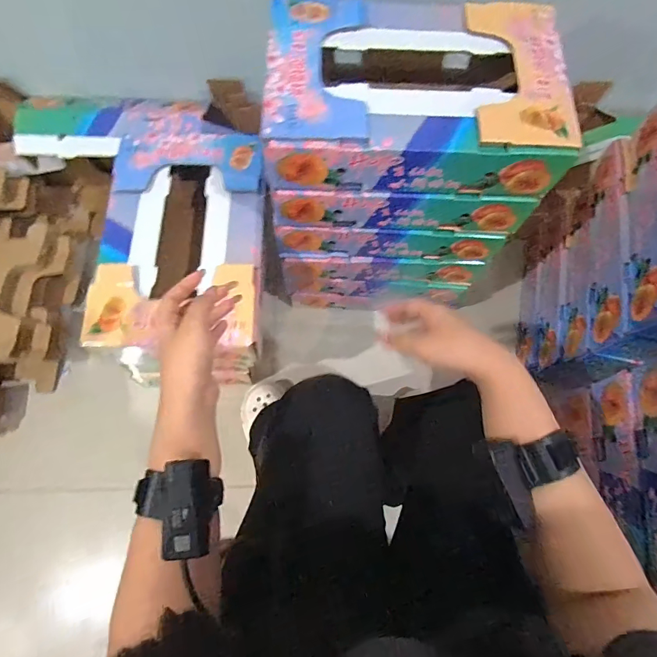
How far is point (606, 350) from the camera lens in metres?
0.69

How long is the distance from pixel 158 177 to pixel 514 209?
1.892ft

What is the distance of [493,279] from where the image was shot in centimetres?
102.6

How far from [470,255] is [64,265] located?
0.90 m

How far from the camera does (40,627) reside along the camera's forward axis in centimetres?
77.3

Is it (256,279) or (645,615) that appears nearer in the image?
(645,615)

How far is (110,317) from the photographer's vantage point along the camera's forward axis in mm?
612

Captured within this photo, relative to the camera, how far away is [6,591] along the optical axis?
784mm

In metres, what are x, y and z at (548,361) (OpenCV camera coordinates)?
(0.458, 0.069, 0.859)

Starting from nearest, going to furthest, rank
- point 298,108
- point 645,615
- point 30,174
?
1. point 645,615
2. point 298,108
3. point 30,174

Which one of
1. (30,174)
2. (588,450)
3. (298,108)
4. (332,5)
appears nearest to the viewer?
(298,108)

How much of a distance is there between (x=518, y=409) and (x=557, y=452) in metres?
0.05

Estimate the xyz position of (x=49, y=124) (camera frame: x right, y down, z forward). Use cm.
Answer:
(-59.2, -43.2, 89.6)

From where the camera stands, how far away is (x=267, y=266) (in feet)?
3.40

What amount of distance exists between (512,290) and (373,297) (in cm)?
56.1

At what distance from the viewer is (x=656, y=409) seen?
1.808ft

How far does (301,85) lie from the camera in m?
0.54

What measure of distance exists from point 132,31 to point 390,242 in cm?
88.7

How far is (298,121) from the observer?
1.695ft

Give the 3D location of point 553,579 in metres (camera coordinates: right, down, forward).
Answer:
(0.175, 0.196, 0.317)

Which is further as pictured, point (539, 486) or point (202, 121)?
point (202, 121)

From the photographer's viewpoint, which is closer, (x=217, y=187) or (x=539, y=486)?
(x=539, y=486)

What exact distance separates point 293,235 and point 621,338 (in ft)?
1.84
